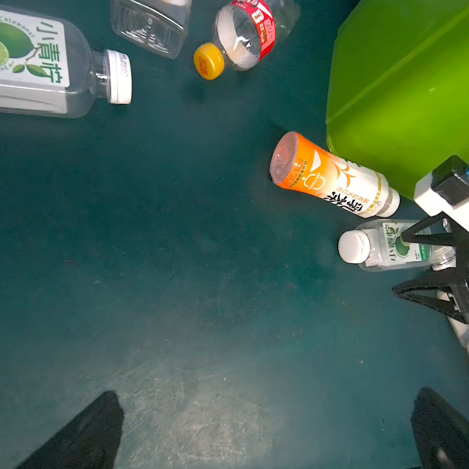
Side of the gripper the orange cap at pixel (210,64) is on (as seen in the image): left
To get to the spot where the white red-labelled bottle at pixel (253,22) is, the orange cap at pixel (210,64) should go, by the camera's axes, 1.7 inches right, 1.7 inches up and 0.2 inches forward.
